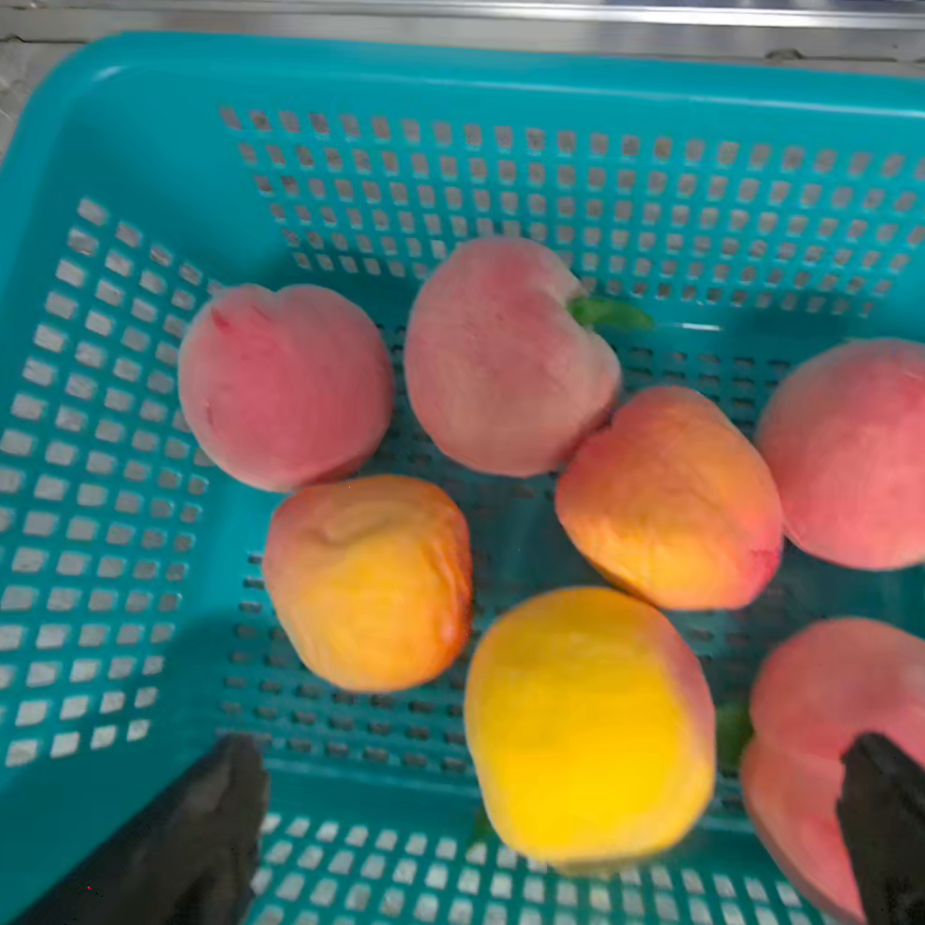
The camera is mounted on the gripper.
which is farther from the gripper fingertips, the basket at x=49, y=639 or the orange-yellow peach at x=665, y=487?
The basket
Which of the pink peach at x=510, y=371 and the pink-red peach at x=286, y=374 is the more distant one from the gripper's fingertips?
The pink-red peach
